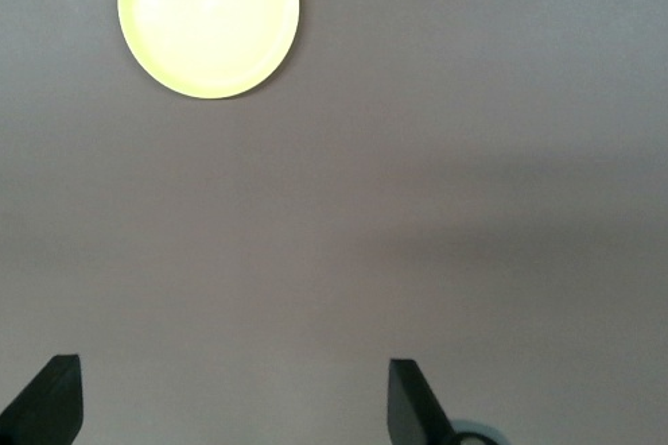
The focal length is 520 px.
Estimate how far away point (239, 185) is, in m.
0.59
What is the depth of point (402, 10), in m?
0.54
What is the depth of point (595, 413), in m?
0.65
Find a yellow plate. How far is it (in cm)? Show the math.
Pixel: (209, 4)
Endpoints: (117, 4), (299, 4)
Size in the image = 299 − 117 = 182 px
Physical size ≈ 18.5 cm
Distance from the camera = focal length × physical size / size in the image = 520 × 18.5 / 182 = 52.9 cm
